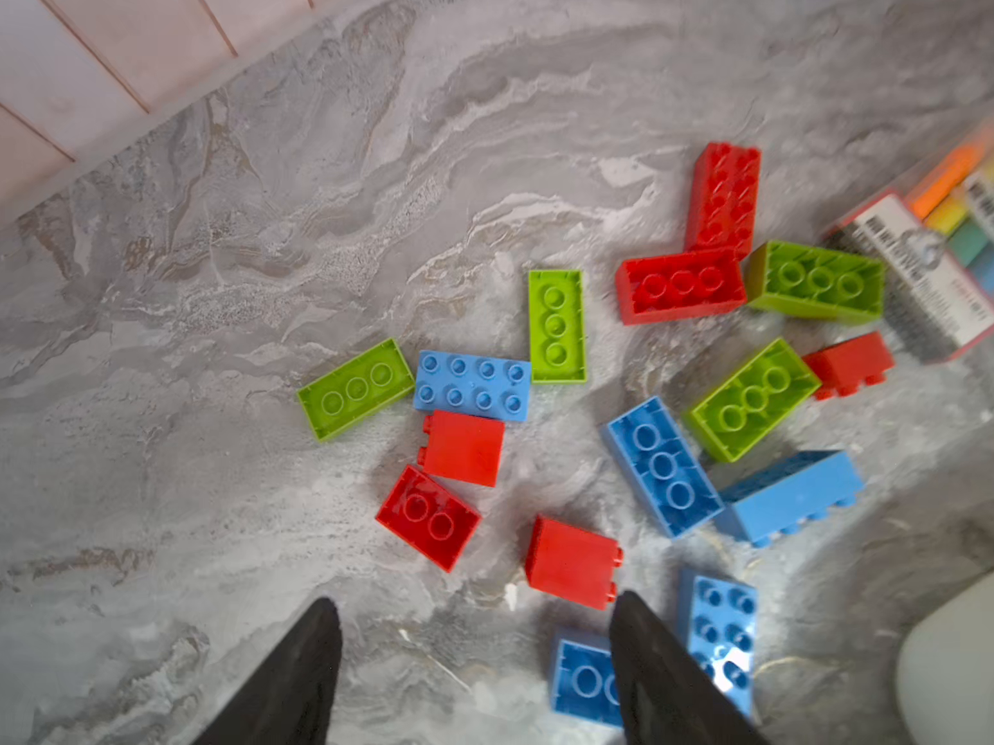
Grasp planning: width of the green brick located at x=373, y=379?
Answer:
3 centimetres.
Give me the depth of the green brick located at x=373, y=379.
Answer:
25 centimetres.
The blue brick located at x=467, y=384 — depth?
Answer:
24 centimetres.
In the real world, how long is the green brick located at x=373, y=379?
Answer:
6 centimetres.
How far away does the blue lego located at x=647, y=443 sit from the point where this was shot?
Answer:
24 centimetres.
